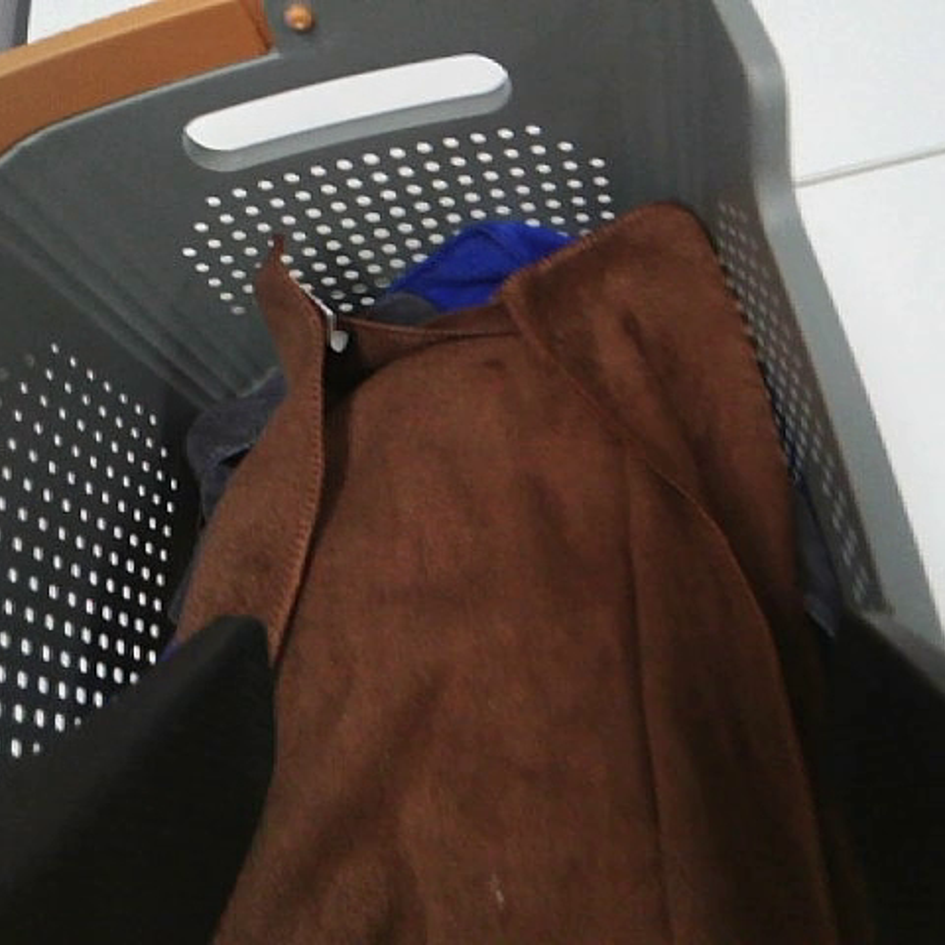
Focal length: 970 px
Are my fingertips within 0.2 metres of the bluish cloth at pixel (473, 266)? No.
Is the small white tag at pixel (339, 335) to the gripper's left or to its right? Left.
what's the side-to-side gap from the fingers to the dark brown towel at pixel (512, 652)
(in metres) Left by 0.008 metres.
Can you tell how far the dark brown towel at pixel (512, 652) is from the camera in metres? Approx. 0.275 metres.
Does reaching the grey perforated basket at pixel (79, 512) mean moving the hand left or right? Left.
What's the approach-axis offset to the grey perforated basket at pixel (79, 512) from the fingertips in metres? Approx. 0.218 metres.
